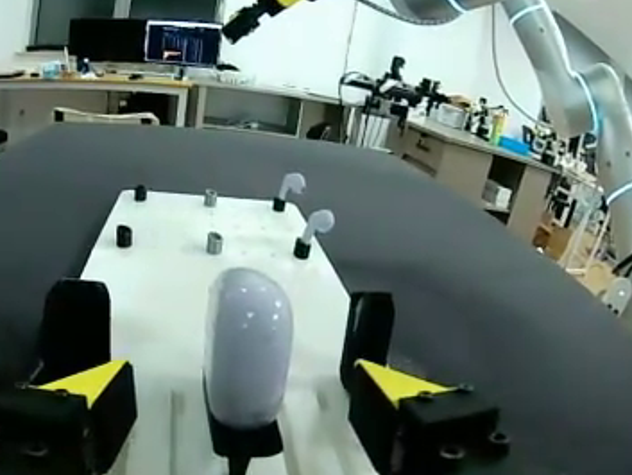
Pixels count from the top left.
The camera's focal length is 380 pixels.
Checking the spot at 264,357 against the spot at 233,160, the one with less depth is the spot at 264,357.
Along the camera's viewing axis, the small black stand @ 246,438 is 10 cm out.
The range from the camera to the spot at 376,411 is 9 cm.
